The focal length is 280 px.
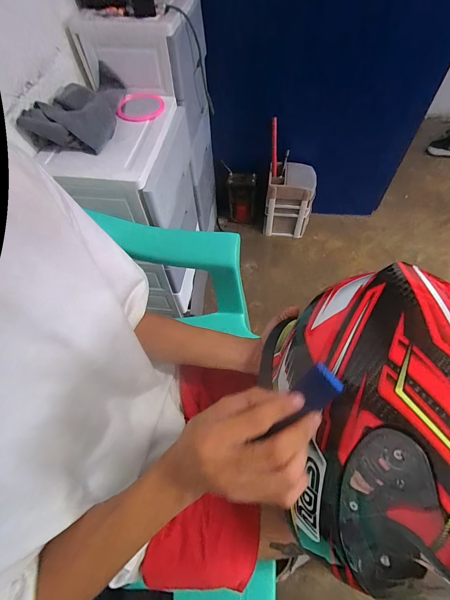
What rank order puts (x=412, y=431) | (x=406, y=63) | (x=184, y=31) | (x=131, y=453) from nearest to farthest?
1. (x=412, y=431)
2. (x=131, y=453)
3. (x=184, y=31)
4. (x=406, y=63)

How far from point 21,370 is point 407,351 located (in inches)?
13.34

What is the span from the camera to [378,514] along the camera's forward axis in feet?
0.758

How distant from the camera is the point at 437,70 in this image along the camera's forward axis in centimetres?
101.7

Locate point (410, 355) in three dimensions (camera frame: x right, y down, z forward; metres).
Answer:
(0.152, 0.045, 0.233)

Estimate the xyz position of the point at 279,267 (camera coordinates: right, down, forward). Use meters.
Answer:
(0.254, -0.152, 1.320)

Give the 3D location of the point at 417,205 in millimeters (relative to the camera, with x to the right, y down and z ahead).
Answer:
(992, -488, 1471)

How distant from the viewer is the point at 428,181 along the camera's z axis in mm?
1536

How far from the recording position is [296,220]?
138.9cm

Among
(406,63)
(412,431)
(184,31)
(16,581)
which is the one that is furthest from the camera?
(406,63)

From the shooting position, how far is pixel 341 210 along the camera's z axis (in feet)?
5.345

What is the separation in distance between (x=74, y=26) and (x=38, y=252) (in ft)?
2.416

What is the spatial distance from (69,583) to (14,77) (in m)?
0.827

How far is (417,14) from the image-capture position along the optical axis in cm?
87.0

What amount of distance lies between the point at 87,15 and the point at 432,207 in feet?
5.256

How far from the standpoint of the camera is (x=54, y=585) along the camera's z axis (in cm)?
28.4

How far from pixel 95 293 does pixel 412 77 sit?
1.382 metres

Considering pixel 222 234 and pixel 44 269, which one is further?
pixel 222 234

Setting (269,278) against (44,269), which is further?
(269,278)

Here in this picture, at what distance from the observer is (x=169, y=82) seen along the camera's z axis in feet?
2.407

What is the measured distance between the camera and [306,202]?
3.975 ft

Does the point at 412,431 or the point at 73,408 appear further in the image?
the point at 73,408

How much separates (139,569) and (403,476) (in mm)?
406
